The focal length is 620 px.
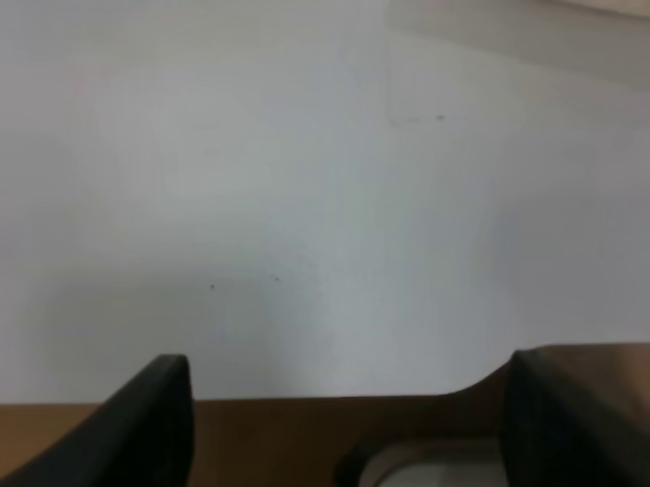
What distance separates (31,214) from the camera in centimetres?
34.2

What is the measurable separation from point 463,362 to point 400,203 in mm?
92

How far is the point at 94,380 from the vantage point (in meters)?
0.336

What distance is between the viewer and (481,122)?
0.340 meters

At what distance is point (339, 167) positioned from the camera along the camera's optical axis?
1.115 feet

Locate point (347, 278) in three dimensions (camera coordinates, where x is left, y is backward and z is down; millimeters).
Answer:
(-13, -336, 21)

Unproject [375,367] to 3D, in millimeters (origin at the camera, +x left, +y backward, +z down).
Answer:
(-28, -332, 69)

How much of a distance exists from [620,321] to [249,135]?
0.223 meters

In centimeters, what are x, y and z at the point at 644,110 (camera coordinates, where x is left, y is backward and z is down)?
(-17.4, -33.9, -7.1)

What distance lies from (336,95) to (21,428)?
249 mm

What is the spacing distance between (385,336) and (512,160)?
4.65 inches

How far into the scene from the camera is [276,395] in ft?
1.089

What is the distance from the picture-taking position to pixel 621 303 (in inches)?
13.05

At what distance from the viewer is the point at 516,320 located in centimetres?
33.2

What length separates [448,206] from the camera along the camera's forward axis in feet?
1.106

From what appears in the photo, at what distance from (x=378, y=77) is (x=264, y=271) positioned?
0.124 metres

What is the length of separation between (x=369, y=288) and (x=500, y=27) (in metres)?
0.160

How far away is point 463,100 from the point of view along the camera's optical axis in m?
0.341
